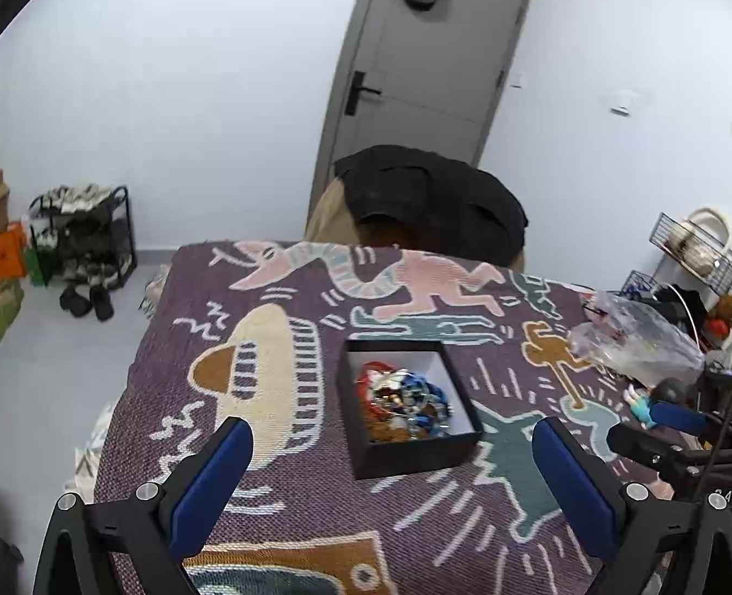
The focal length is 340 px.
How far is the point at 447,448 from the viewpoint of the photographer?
0.251 metres

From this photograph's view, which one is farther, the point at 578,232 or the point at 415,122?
the point at 415,122

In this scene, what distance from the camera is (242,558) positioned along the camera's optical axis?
174mm

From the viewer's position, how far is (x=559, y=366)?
440mm

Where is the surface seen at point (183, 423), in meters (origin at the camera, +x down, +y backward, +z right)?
(0.110, -0.259, -0.169)

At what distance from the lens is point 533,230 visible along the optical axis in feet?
4.411

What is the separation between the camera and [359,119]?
1510mm

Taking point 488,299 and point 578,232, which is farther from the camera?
point 578,232

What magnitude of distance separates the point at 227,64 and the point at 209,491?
5.667ft

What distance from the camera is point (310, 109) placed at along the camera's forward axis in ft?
4.729

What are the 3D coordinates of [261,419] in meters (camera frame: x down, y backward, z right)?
(0.111, -0.286, -0.098)

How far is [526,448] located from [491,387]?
0.302 ft

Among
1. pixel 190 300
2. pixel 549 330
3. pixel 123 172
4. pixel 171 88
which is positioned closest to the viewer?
pixel 190 300

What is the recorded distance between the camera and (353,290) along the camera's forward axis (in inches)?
19.48

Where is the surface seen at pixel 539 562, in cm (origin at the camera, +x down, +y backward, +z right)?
(23.0, -19.5, 14.8)

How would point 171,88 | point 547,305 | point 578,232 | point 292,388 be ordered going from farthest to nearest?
point 171,88 → point 578,232 → point 547,305 → point 292,388

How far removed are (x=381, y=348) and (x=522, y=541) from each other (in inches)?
9.14

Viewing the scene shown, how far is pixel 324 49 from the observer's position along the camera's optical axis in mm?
1268

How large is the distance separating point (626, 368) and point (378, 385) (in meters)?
0.396

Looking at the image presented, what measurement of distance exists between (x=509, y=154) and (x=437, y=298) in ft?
4.440

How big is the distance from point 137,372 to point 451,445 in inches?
11.93

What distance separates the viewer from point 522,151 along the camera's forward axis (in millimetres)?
1395
